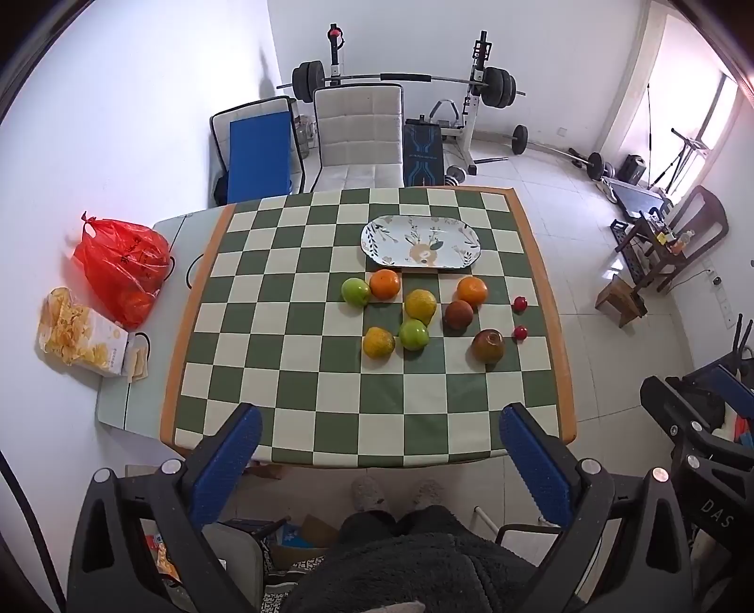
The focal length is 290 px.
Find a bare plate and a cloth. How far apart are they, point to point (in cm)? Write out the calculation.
Bare plate: at (377, 245), depth ~ 64.4 cm
Cloth: at (302, 359), depth ~ 53.9 cm
Difference across the image ~ 28.3 cm
Depth difference = 64.4 - 53.9 = 10.5 cm
Distance = sqrt(difference across the image**2 + depth difference**2) = sqrt(28.3**2 + 10.5**2) = 30.2 cm
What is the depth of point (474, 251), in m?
0.620
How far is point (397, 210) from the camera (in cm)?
70.7
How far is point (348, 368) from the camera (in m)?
0.531
